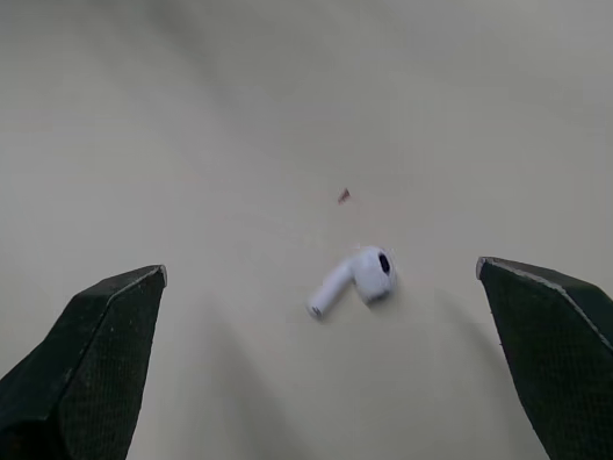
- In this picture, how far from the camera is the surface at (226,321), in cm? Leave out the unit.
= 14.5
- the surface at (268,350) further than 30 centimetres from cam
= No.
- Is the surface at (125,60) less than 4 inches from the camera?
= No.
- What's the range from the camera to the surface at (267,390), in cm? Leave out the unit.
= 13.5
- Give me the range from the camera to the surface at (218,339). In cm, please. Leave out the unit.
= 14.1
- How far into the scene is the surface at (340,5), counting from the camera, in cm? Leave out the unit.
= 22.2
